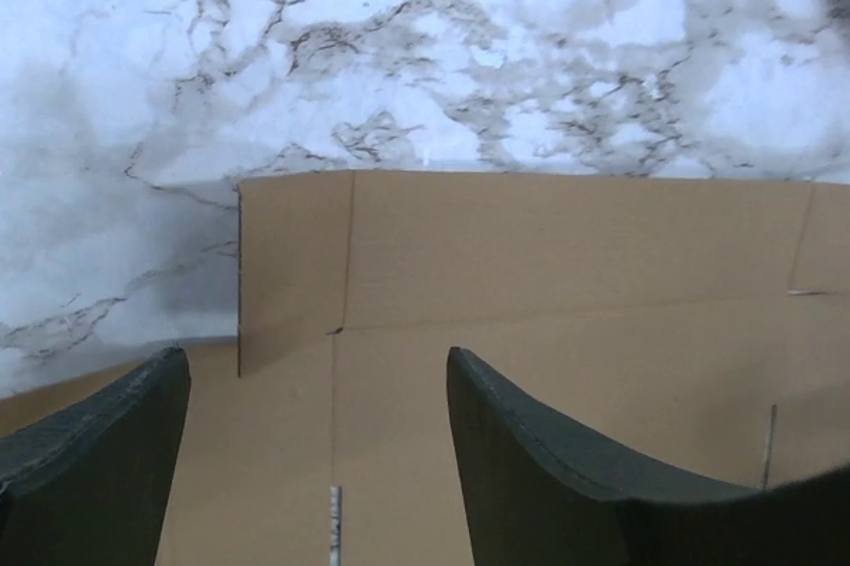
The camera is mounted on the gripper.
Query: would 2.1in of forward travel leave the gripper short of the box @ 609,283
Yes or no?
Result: Yes.
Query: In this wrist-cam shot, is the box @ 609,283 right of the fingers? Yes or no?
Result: Yes.
